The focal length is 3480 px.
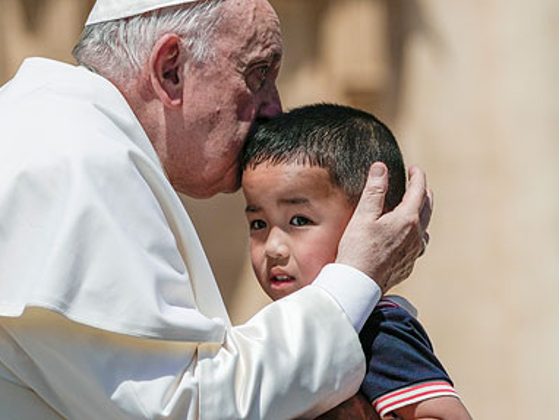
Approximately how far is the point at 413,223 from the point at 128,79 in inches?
26.5

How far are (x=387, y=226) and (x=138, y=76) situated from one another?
633mm

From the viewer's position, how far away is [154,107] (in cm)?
684

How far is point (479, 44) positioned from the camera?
79.7ft

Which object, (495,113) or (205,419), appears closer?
(205,419)

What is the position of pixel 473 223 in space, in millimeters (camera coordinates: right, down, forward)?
(1335, 91, 23990)

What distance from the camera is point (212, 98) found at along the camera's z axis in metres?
6.87

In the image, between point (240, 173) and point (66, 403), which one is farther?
point (240, 173)

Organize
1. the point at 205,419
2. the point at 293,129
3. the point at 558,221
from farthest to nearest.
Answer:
the point at 558,221 → the point at 293,129 → the point at 205,419

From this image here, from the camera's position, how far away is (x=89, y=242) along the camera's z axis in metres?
5.87

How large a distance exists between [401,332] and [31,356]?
907mm

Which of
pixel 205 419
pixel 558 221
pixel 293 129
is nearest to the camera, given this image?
pixel 205 419

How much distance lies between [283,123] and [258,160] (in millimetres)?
88

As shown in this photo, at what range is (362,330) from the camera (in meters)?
6.42

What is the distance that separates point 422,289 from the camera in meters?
23.7

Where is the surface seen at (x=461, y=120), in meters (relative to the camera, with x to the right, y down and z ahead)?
(1.26, -0.62, 24.17)

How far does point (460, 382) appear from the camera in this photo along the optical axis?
2343 cm

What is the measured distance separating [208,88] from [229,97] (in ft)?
0.23

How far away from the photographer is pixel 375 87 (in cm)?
2367

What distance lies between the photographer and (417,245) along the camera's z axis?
6.66 metres

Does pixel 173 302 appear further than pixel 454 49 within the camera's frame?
No

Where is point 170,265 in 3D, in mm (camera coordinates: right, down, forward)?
(-188, 96, 6023)

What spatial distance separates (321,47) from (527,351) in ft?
8.61
